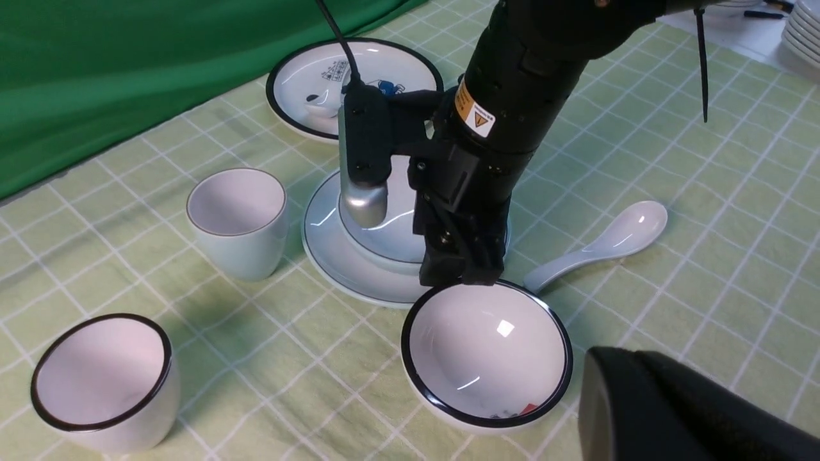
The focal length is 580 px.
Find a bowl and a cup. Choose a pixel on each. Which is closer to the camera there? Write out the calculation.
Bowl: at (485, 338), depth ≈ 41.8 cm
Cup: at (237, 200), depth ≈ 46.3 cm
Depths: 41.8 < 46.3
Closer: bowl
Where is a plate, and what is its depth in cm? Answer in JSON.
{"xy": [394, 69], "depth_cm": 66.7}
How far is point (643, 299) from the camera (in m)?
0.48
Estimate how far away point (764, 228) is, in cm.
53.7
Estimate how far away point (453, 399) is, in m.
0.36
